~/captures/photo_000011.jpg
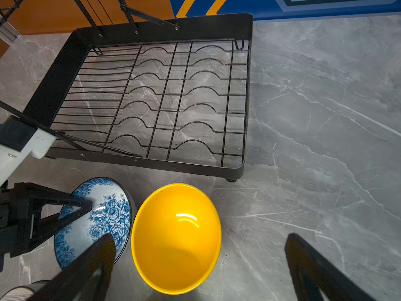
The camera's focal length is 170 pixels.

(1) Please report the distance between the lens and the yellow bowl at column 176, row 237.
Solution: 24.3 centimetres.
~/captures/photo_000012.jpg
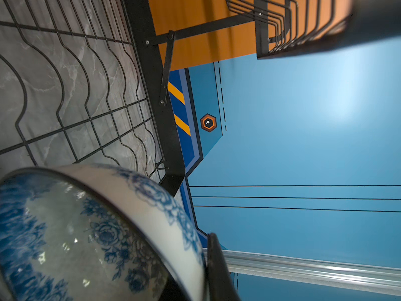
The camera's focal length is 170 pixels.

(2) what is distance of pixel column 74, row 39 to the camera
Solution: 21.6 centimetres.
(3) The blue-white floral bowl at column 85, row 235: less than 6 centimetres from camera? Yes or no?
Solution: No.
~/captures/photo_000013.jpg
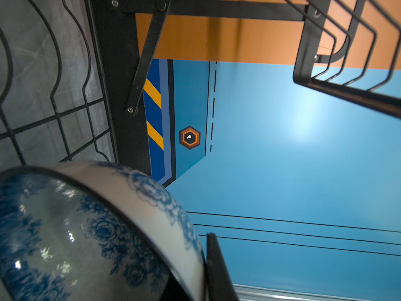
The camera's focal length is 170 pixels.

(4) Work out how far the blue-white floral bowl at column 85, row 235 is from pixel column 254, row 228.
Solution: 40.4 centimetres.
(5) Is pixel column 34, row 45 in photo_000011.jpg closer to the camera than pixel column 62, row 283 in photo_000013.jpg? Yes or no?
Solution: No.
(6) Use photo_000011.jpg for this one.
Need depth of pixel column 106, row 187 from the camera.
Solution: 25.8 centimetres.
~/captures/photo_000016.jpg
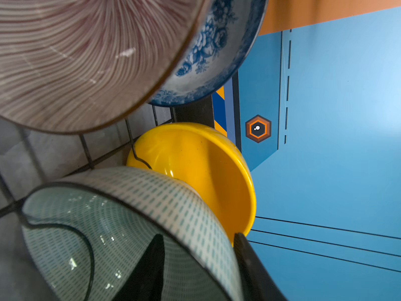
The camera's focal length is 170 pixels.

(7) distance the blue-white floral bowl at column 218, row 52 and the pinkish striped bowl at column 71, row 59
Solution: 9.3 centimetres.
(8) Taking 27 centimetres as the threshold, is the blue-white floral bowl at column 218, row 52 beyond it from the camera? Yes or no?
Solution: No.
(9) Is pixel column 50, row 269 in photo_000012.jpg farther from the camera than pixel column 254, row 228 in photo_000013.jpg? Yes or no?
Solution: No.
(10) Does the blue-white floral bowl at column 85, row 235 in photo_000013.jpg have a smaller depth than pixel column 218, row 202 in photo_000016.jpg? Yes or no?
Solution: Yes.
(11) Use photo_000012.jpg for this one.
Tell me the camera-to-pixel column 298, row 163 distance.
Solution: 43.1 centimetres.
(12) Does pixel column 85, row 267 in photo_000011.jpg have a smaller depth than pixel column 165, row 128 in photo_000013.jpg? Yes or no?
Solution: Yes.
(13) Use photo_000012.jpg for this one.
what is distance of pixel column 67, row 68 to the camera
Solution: 20.6 centimetres.
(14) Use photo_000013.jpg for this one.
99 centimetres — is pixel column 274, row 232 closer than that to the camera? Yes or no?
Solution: Yes.
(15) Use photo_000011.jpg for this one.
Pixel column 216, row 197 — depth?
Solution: 26.8 centimetres.
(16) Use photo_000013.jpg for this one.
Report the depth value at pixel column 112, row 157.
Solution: 23.7 centimetres.
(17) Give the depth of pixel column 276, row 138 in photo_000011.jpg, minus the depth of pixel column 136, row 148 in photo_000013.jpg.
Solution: 5.2 centimetres.
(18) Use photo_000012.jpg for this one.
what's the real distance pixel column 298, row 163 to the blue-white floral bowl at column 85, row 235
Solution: 45.7 centimetres.
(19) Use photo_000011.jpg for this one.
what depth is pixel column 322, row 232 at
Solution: 22.7 centimetres.
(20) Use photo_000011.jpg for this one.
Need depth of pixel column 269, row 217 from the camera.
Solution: 24.5 centimetres.
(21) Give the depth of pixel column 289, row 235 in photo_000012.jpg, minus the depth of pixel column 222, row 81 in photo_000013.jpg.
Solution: 22.2 centimetres.
